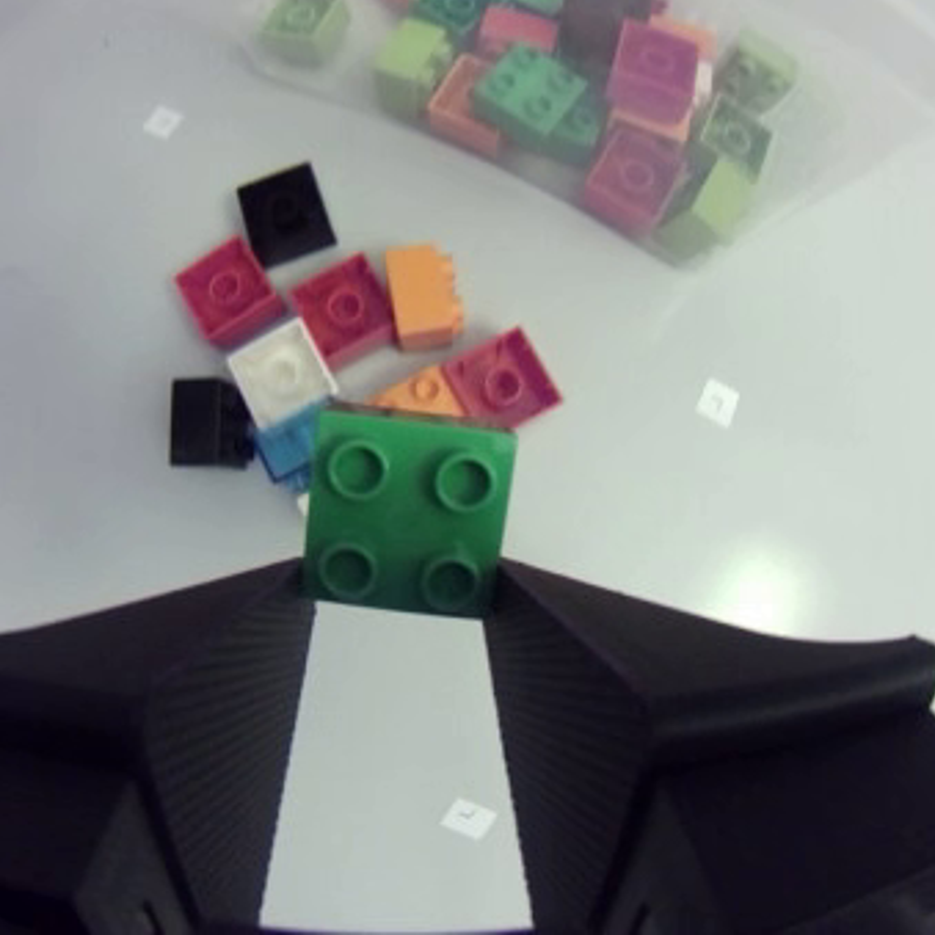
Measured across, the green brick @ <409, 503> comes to 2.9 centimeters.
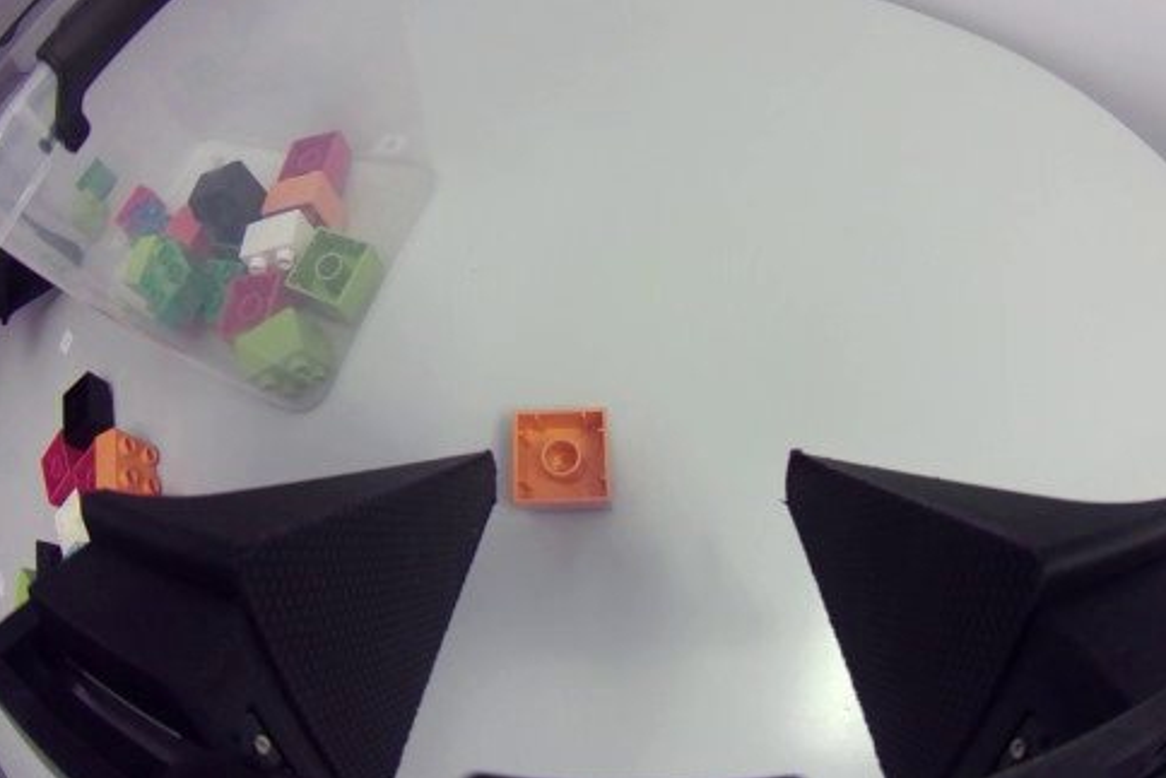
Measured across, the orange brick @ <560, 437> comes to 3.1 centimeters.
